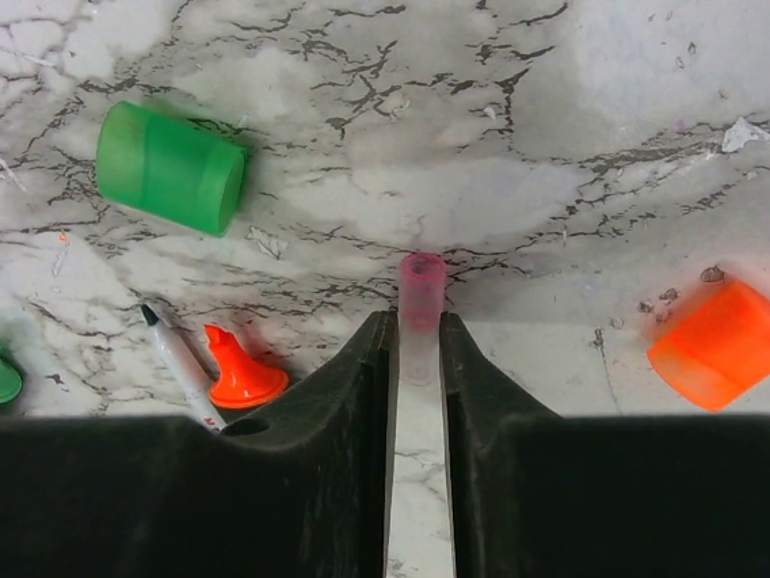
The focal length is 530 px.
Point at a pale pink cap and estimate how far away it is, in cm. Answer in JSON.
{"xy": [420, 276], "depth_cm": 14.5}
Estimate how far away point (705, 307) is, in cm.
13.8
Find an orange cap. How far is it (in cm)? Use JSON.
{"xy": [725, 342], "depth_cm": 13.6}
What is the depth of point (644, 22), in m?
0.11
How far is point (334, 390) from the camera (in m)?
0.09
